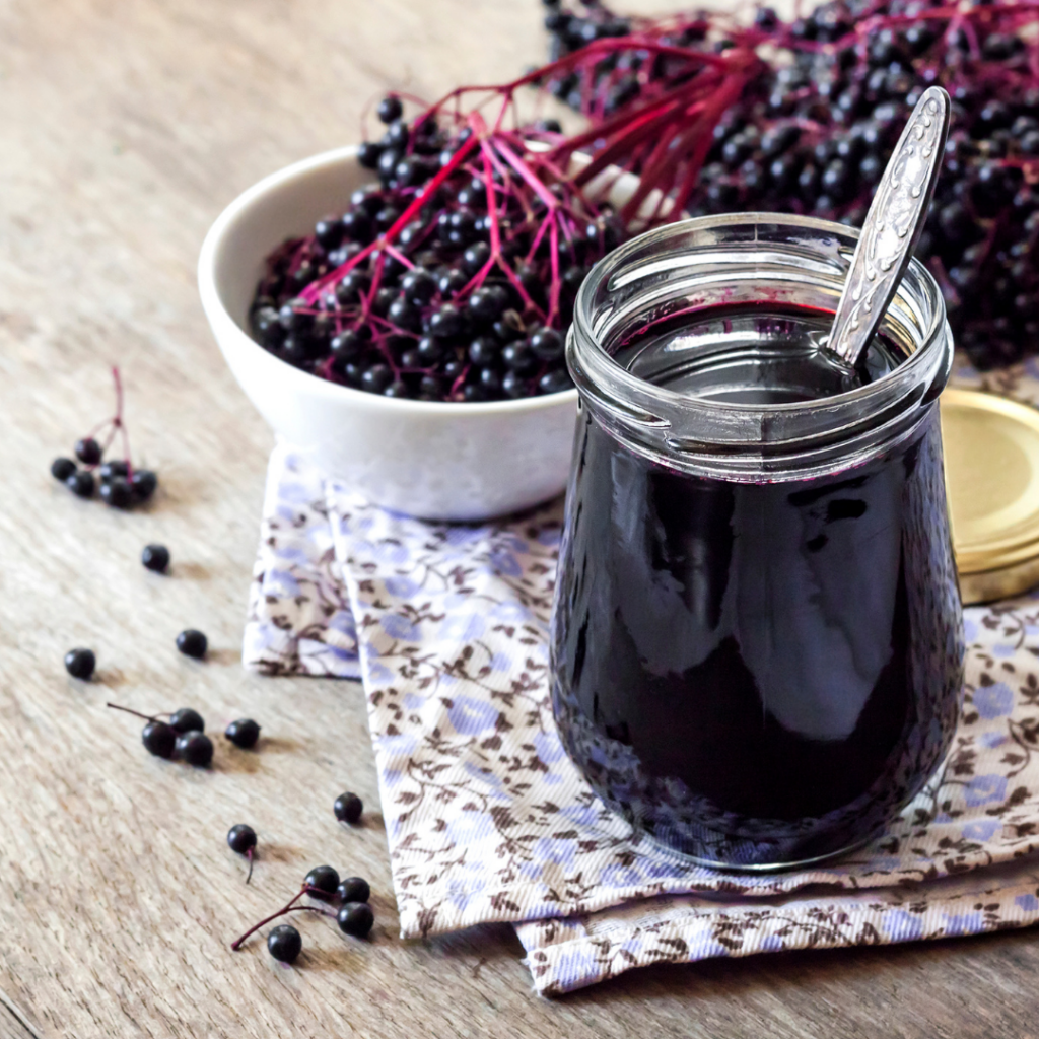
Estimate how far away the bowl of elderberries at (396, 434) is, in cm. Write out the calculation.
Opposite edges: (237, 197), (523, 509)
Real size ≈ 9.5 cm
Size in the image = √((523 - 237)² + (509 - 197)²) = 423 px
Focal length ≈ 2760 px
Depth = focal length × real size / size in the image = 2760 × 9.5 / 423 = 62.0 cm
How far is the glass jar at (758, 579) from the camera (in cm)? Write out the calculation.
Opposite edges: (758, 213), (758, 868)
Real size ≈ 12.3 cm
Size in the image = 868 - 213 = 655 px
Depth = focal length × real size / size in the image = 2760 × 12.3 / 655 = 51.8 cm
